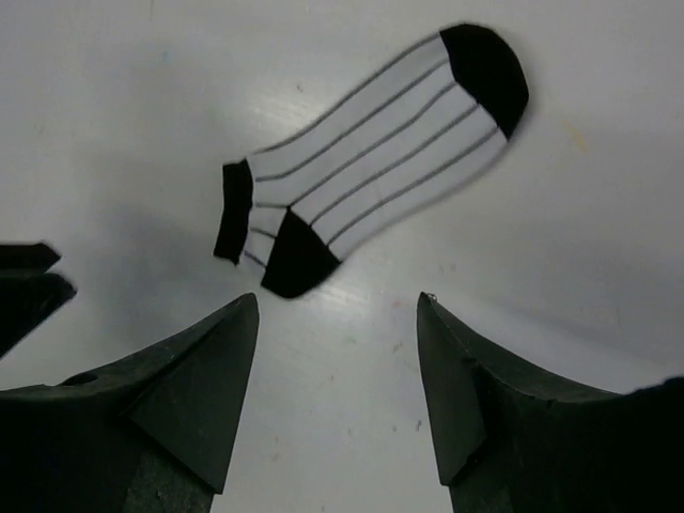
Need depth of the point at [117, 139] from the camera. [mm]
310 mm.
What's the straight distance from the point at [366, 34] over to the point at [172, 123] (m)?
0.147 m.
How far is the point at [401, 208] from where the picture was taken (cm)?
25.5 cm.
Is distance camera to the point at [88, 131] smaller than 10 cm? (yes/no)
No.
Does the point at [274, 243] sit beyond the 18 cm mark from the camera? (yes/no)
Yes.
